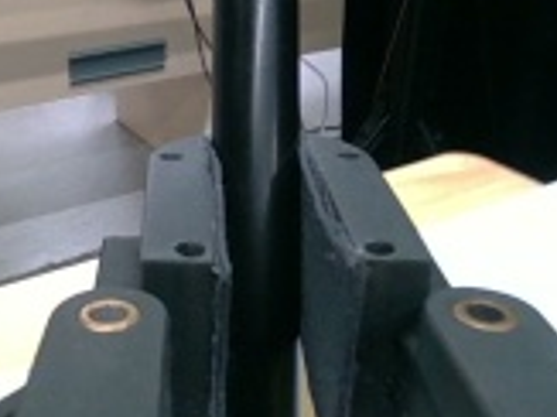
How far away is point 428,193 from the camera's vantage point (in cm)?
53.5

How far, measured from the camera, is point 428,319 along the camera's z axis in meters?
0.074

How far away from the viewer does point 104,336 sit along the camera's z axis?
0.218 feet

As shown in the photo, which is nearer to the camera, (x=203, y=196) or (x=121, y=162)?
(x=203, y=196)

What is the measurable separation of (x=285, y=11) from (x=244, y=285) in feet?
0.129

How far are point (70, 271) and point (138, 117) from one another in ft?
5.243

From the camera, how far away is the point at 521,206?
0.485 metres

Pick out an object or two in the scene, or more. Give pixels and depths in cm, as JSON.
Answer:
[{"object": "brush handle", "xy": [251, 172], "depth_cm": 10.1}]

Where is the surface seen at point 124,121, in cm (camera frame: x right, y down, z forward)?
(-43.5, -24.5, 204.1)

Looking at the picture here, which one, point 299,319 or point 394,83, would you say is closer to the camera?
point 299,319

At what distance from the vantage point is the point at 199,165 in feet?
0.332

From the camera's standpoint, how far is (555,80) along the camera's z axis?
1371 millimetres

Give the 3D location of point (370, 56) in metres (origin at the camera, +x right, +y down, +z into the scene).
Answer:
(0.166, -0.282, 1.387)

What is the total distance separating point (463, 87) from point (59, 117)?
1.170m

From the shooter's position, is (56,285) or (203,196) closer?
(203,196)

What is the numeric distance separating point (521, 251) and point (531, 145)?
1.090m

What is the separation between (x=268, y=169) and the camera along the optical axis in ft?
0.331

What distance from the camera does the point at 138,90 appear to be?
1.920 m
